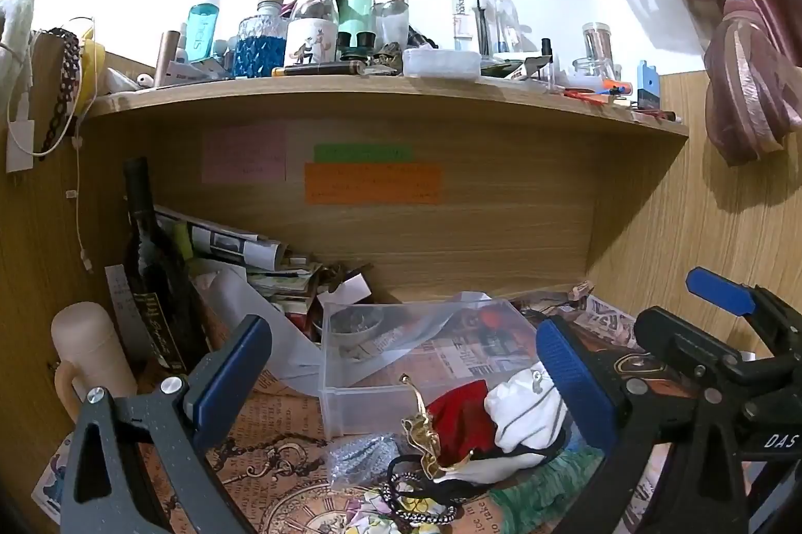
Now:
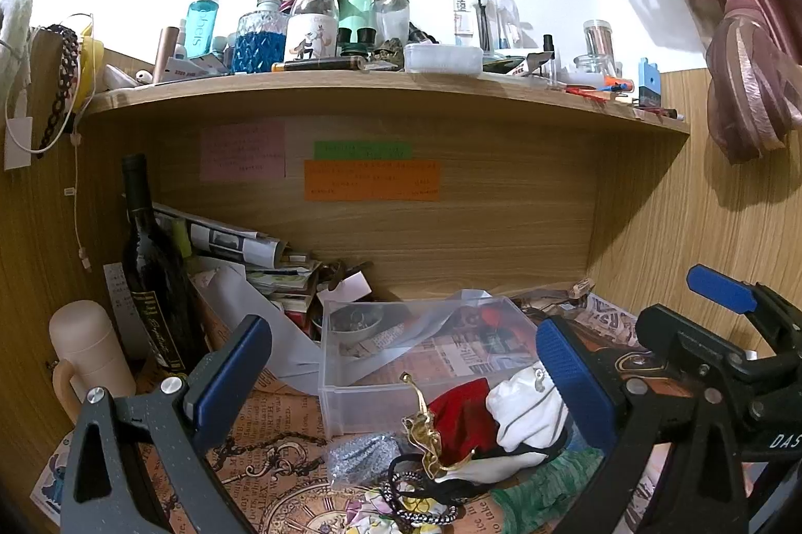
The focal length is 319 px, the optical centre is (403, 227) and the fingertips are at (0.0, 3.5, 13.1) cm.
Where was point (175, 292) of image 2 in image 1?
[177, 294]
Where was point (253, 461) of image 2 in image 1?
[253, 462]
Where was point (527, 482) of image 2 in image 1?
[526, 483]
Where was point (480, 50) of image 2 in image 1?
[479, 55]
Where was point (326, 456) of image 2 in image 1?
[326, 456]
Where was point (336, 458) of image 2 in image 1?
[336, 459]
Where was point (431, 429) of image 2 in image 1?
[430, 430]
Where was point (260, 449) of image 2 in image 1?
[260, 450]
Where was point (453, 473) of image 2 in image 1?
[451, 474]
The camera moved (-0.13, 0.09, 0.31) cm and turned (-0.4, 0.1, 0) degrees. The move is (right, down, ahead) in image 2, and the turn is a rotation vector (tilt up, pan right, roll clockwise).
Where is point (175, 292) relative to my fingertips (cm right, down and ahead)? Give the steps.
In image 1: (177, 294)
Lens distortion: too large to triangulate
Estimated depth ≈ 25.3 cm
Right of the camera ≈ -22.8 cm
Down from the camera ≈ 6.5 cm
From the fingertips = (right, down, depth) − fingertips = (-22.8, 6.5, 25.3) − (0.0, 3.5, 13.1) = (-22.8, 3.0, 12.2) cm
Between the fingers? no
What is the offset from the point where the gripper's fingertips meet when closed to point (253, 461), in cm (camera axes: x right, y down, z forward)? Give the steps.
In image 1: (253, 462)
Lens distortion: too large to triangulate
Estimated depth ≈ 21.1 cm
Right of the camera ≈ -14.0 cm
Down from the camera ≈ 21.9 cm
From the fingertips = (right, down, depth) − fingertips = (-14.0, 21.9, 21.1) − (0.0, 3.5, 13.1) = (-14.0, 18.4, 8.0) cm
Between the fingers? no
